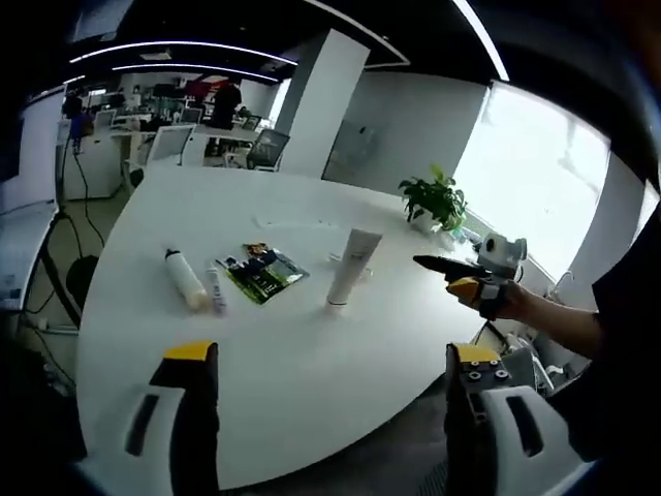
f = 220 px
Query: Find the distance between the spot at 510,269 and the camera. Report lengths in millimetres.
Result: About 264 millimetres.
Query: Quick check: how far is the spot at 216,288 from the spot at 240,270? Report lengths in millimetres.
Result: About 99 millimetres.
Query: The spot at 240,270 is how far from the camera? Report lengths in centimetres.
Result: About 43.3 centimetres.
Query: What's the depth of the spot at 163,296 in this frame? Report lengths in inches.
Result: About 11.7 inches.
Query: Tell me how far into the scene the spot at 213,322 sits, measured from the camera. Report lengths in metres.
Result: About 0.306 metres.
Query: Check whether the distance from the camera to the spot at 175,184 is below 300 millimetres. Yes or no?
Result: No.
